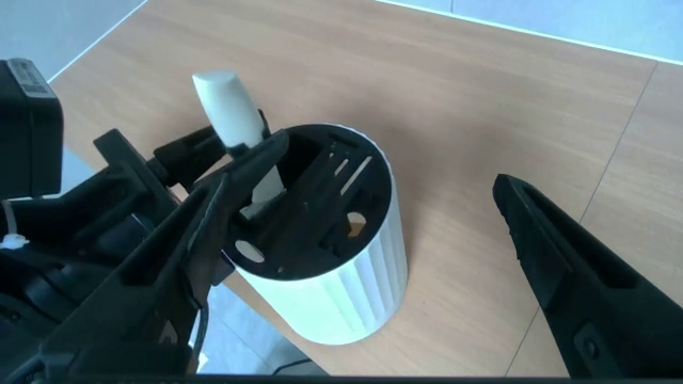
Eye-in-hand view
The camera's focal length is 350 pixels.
Question: Which is more close to camera, the spot at pixel x=247, y=68 or the spot at pixel x=558, y=80?
Answer: The spot at pixel x=558, y=80.

Question: Estimate the true distance between the spot at pixel x=145, y=123 and the spot at pixel x=414, y=80.
Answer: 0.537 m.

Question: The spot at pixel x=133, y=120 from the spot at pixel x=379, y=54, distance?
Answer: 0.518 m.

Question: What's the length of the vector from the spot at pixel x=558, y=80 to the spot at pixel x=628, y=108?
Answer: 0.100 m.

Question: Please report the distance between the lens and the spot at pixel x=414, y=80.
Answer: 0.603 m.

Question: Which one is deeper in the image, the spot at pixel x=628, y=108 or the spot at pixel x=379, y=54?
Answer: The spot at pixel x=379, y=54.

